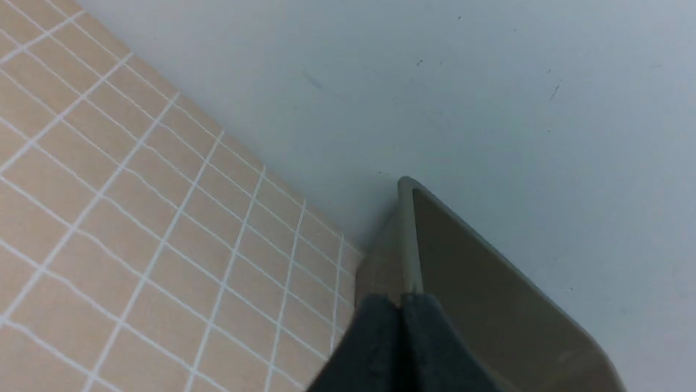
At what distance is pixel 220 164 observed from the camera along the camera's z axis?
0.560 metres

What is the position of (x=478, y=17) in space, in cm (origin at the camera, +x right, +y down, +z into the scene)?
(10.5, -14.4, 52.7)

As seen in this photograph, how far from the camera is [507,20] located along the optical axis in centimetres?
52.6

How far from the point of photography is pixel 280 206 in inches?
23.18

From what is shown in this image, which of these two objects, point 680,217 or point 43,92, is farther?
point 680,217

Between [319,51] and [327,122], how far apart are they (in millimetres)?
64

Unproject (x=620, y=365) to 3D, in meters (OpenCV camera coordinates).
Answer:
(0.284, 0.177, 0.686)

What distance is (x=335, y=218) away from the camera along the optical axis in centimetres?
63.0

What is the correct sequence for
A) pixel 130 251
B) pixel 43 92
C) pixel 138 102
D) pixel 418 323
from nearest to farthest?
1. pixel 418 323
2. pixel 130 251
3. pixel 43 92
4. pixel 138 102

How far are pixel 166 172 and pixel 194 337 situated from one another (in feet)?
0.478

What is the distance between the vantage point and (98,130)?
466mm

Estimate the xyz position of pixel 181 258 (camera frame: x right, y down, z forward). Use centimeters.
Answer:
(-10.8, 4.1, 44.0)

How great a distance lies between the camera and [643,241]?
0.612 metres

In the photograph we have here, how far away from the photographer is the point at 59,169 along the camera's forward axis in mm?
411

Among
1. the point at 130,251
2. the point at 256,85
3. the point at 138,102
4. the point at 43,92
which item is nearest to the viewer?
the point at 130,251

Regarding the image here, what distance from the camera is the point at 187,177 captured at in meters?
0.510

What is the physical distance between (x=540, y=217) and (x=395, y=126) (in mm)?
163

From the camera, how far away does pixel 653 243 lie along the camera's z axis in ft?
2.006

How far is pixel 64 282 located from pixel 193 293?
0.087m

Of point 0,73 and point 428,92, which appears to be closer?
point 0,73

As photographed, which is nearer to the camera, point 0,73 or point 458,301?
point 0,73

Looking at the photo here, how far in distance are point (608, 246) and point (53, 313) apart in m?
0.481

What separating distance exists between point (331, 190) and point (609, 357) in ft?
1.119
